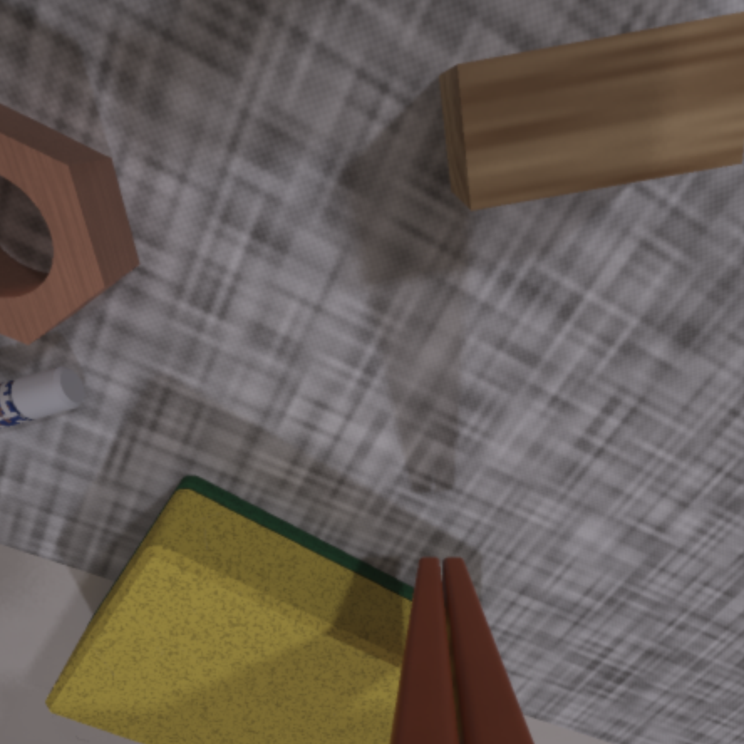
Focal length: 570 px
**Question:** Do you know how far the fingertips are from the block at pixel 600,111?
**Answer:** approximately 0.114 meters

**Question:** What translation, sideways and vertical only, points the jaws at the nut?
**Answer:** left: 0.074 meters, up: 0.096 meters

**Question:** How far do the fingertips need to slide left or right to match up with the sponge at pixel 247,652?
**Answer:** left: 0.051 meters

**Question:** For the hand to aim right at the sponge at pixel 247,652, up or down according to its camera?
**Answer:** down

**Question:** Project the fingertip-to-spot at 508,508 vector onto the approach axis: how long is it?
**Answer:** approximately 0.018 meters

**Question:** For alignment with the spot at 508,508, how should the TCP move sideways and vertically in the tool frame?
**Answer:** right: 0.021 meters, up: 0.010 meters

